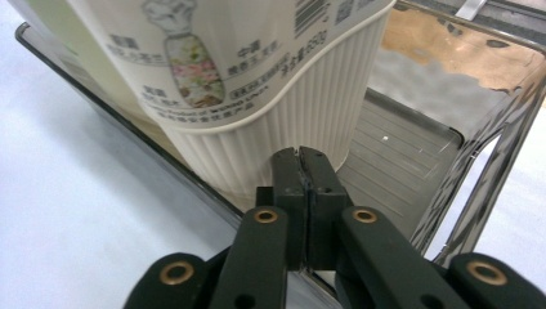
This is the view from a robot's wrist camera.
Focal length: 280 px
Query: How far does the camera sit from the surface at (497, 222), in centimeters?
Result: 17.0 cm
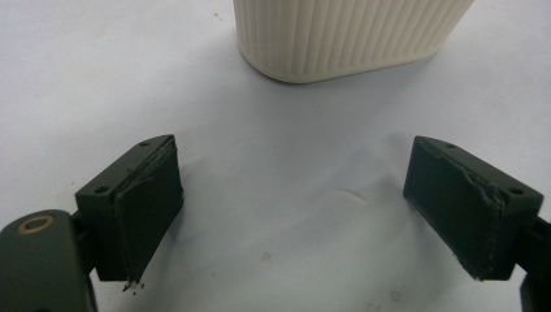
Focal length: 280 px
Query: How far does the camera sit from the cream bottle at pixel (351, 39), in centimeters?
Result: 10.4 cm
